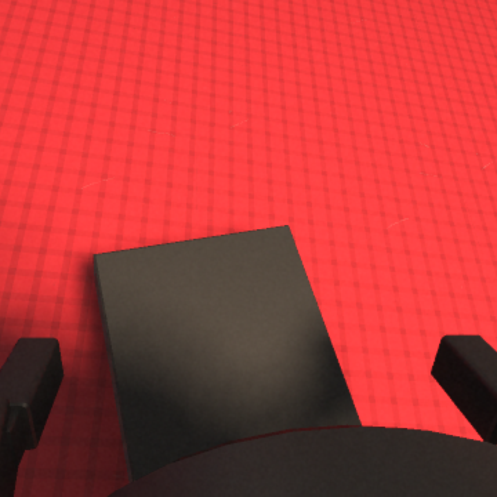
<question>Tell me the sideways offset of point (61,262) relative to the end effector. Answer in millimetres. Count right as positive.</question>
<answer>-69</answer>
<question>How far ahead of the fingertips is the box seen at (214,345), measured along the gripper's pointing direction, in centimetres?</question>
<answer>2.8</answer>
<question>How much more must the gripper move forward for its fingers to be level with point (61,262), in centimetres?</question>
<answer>7.0</answer>
